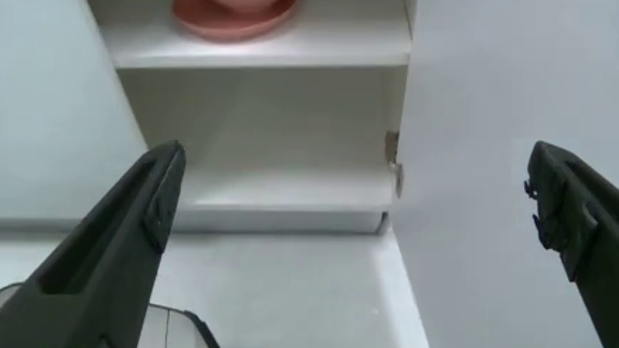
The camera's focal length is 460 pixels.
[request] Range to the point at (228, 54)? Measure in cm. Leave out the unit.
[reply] 56
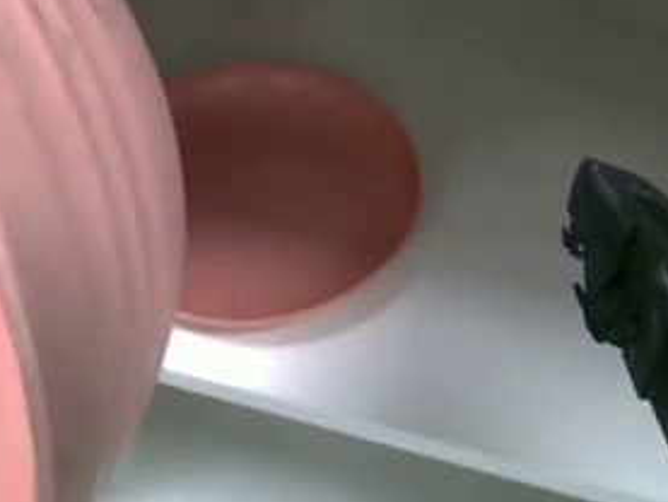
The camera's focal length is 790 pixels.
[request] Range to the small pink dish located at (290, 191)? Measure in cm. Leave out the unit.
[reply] 38
